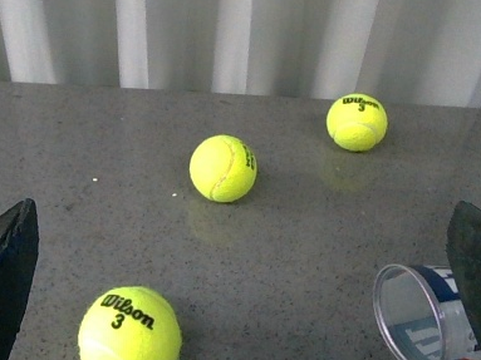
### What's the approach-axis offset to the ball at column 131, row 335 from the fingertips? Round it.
5 inches

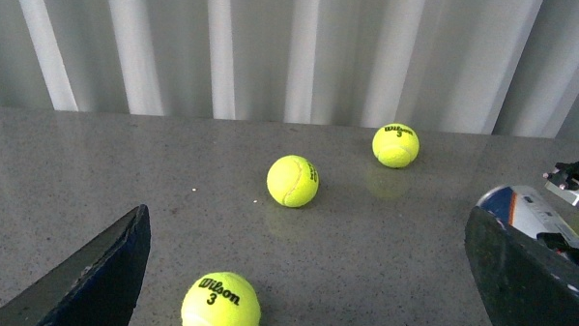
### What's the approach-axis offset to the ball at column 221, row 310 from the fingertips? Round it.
5 inches

